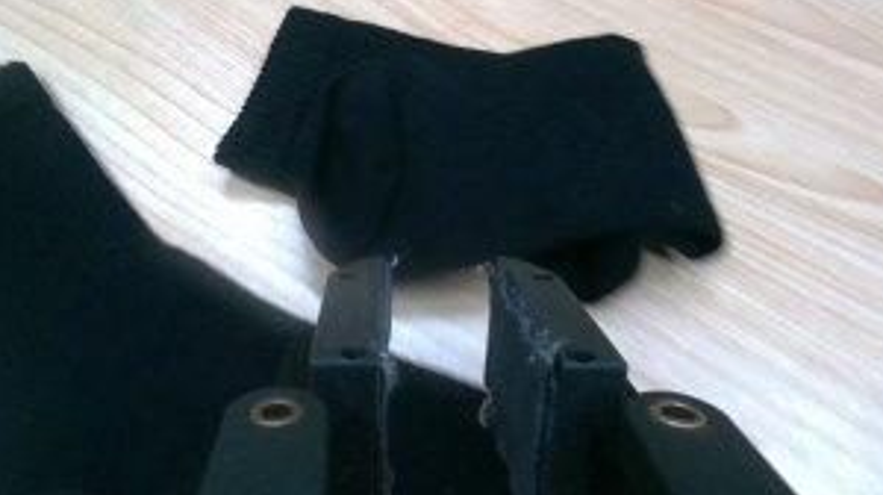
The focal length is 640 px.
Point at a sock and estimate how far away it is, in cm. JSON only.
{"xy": [457, 157], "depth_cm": 18.5}
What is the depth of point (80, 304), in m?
0.178
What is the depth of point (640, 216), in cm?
16.2
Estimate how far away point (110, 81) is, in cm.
22.0
